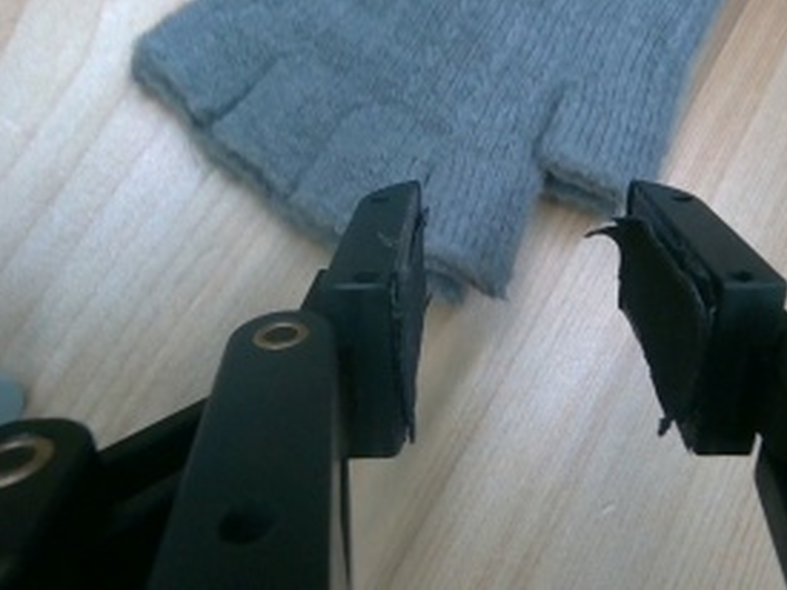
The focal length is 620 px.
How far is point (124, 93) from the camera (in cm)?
14.4
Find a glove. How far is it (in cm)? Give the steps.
Pixel: (450, 61)
Edge pixels: (161, 100), (682, 100)
Apparent span = 682 - 161 = 521 px
Physical span ~ 13.0 cm
Distance from the camera = focal length * physical span / apparent span = 620 * 13.0 / 521 = 15.5 cm
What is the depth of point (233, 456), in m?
0.056
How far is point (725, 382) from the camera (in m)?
0.081
